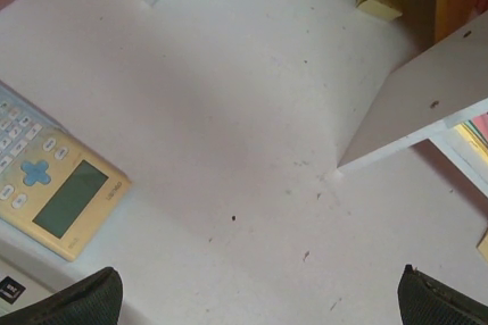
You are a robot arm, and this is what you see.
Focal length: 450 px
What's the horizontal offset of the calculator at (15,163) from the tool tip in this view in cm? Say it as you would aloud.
Eighteen centimetres to the left
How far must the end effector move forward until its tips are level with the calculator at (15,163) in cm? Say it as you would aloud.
Fifteen centimetres
